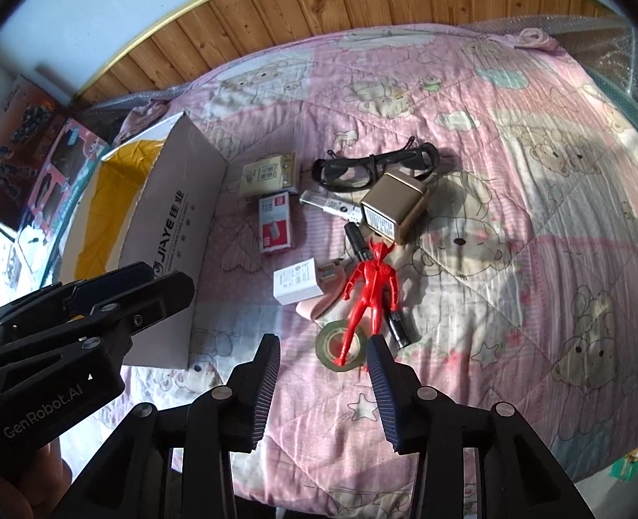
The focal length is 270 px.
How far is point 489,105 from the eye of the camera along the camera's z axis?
30.0 cm

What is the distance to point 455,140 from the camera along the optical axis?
293 mm

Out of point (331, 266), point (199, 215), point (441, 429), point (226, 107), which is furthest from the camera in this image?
point (226, 107)

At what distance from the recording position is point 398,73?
0.37 metres

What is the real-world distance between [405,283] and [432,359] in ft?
0.25

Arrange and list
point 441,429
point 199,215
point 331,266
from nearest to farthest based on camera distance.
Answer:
point 441,429
point 331,266
point 199,215

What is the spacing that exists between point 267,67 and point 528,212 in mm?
571

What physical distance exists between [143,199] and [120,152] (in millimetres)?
214

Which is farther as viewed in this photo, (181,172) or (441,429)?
(181,172)

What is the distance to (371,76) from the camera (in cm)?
38.3

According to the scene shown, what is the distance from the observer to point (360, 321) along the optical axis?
0.818 ft

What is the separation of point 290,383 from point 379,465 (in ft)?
0.40

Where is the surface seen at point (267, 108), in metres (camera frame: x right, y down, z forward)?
(-0.090, -0.265, 0.416)

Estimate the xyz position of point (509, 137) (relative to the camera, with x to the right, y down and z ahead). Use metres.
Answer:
(0.258, -0.169, 0.274)

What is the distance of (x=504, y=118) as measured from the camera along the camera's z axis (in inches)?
11.27

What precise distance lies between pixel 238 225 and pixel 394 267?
0.666 feet

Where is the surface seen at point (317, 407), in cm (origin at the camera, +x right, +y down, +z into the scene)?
(-0.2, 14.1, 23.2)

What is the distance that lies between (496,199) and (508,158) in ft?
0.24

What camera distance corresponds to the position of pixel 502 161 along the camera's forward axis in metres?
0.27

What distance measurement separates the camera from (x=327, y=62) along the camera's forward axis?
43.7 cm

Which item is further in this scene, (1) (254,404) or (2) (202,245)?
(2) (202,245)

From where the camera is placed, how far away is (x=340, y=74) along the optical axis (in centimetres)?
39.9

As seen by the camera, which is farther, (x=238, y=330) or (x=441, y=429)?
(x=238, y=330)
